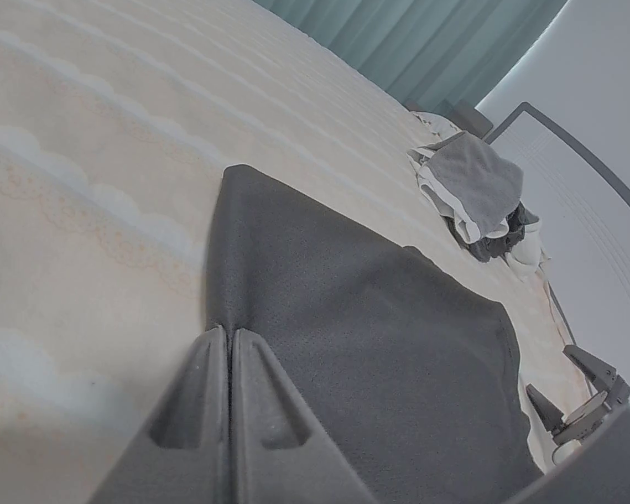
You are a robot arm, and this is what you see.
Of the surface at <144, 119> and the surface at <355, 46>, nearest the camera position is the surface at <144, 119>.
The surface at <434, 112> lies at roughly 1637 millimetres from the camera.
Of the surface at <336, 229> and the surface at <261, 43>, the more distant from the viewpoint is the surface at <261, 43>.
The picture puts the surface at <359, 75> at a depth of 1014 millimetres.
